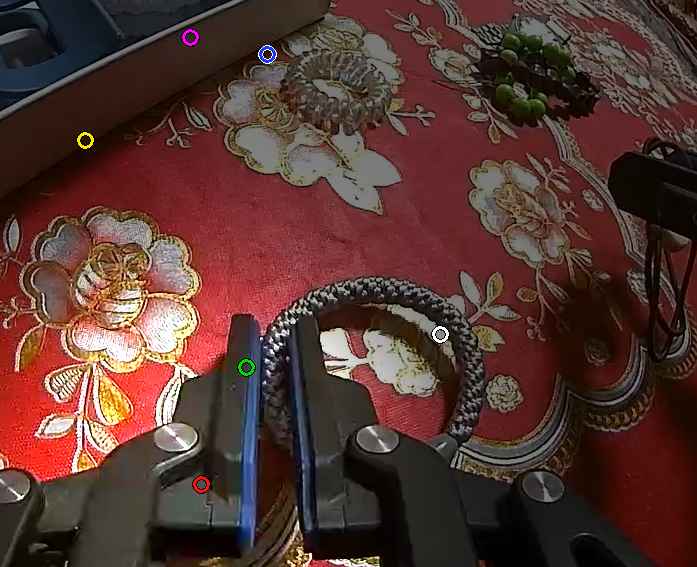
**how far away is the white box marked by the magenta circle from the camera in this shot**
15.1 cm

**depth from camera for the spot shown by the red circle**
7.7 cm

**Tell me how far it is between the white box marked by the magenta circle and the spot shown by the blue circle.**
5.6 cm

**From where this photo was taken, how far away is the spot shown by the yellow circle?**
14.3 cm

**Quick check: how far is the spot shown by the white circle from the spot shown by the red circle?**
9.3 cm

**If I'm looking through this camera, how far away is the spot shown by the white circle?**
15.4 cm

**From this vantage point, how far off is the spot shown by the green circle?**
10.2 cm

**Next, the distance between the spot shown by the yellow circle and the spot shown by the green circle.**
9.2 cm

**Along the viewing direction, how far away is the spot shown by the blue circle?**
20.2 cm

